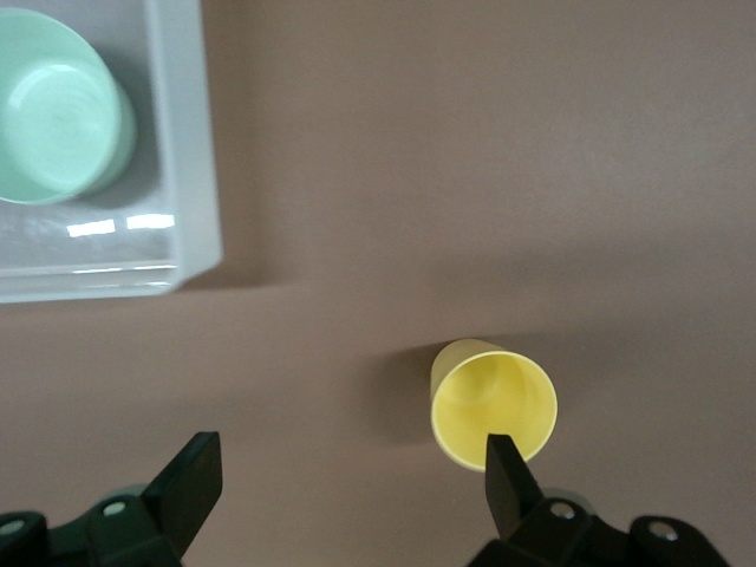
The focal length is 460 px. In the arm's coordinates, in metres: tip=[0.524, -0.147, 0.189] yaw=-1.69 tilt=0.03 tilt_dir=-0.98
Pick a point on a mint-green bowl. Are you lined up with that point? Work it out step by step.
Mint-green bowl: at (53, 106)
Where the gripper would land: (363, 351)
Gap right in the image ~ -0.222 m
Gap up in the image ~ 0.188 m
Image right, in the arm's axes = (cos(yaw), sin(yaw)) = (cos(-1.69), sin(-1.69)) = (-0.119, -0.993)
Image up, in the arm's axes = (-sin(yaw), cos(yaw)) = (0.993, -0.119)
Move = gap right * image right + gap up * image up = -0.222 * (-0.119, -0.993) + 0.188 * (0.993, -0.119) = (0.213, 0.198) m
Target = tip + move = (0.524, -0.147) + (0.213, 0.198) = (0.737, 0.051) m
Length of the move = sqrt(0.213**2 + 0.198**2) = 0.291 m
Lined up (within 0.02 m)? 0.291 >= 0.02, so no
